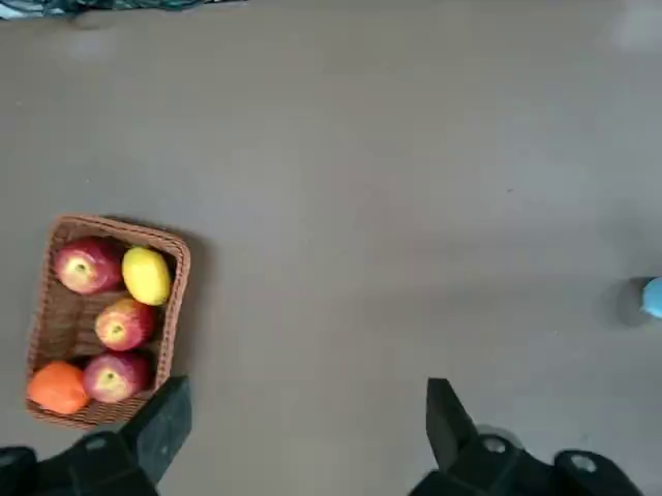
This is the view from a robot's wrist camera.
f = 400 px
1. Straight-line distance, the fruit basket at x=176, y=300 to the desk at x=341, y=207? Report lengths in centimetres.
26.3 centimetres.
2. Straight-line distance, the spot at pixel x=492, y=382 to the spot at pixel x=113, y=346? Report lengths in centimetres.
54.4 centimetres.
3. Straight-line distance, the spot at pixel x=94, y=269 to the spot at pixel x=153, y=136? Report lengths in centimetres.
20.4 centimetres.
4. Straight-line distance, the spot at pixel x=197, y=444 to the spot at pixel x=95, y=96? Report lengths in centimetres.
53.9 centimetres.
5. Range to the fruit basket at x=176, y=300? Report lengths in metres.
0.541 metres.
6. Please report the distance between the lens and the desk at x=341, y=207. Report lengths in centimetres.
58.4 centimetres.
